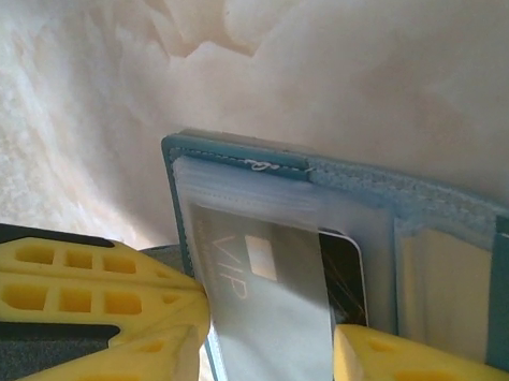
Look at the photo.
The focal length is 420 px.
Do we move right or left to line up with the dark card at column 349, row 272?
=> Looks like right.
Range to the grey credit card at column 265, row 331?
=> Its depth is about 11.3cm.
How much distance separates the camera from the dark card at column 349, row 272?
=> That's 8.8cm.
Given the wrist camera frame, should the end effector be moved up or down to point directly at the dark card at column 349, row 272?
=> Shift up.
